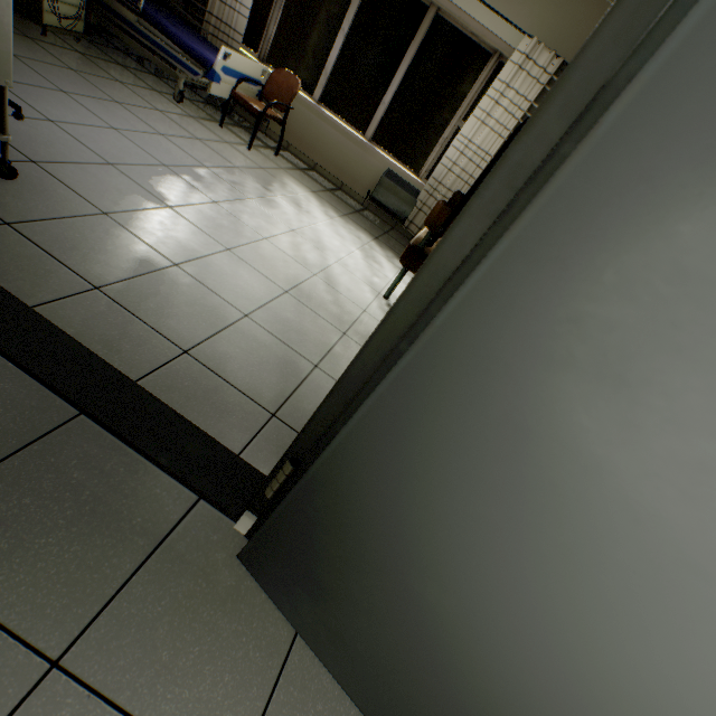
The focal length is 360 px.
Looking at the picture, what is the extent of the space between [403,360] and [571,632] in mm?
564

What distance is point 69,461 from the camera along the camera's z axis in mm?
1113

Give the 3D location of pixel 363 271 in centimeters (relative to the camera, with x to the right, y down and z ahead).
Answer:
(5, -86, 355)

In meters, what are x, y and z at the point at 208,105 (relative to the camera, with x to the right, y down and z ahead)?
(-2.04, -3.45, 4.90)

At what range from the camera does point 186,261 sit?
7.06ft

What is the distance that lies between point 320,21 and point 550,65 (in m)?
3.02

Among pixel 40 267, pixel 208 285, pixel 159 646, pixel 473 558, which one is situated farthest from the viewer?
pixel 208 285

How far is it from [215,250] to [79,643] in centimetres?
212

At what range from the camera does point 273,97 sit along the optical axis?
14.9ft

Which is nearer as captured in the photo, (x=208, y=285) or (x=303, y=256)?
(x=208, y=285)

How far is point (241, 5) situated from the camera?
469cm

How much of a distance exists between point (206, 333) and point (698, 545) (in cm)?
185

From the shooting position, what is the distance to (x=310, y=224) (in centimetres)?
371

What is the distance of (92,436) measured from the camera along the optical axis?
1197mm

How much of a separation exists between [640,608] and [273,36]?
6791 millimetres

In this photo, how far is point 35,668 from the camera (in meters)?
0.80

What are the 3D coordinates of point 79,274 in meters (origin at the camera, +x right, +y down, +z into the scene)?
(-1.29, -0.39, 1.66)

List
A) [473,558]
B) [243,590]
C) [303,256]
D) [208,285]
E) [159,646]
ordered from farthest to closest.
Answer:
1. [303,256]
2. [208,285]
3. [243,590]
4. [159,646]
5. [473,558]

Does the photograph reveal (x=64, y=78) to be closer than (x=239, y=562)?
No

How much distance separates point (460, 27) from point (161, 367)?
212 inches

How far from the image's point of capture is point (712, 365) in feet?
1.45

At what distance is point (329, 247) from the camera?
3.52 meters

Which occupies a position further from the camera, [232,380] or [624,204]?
[232,380]
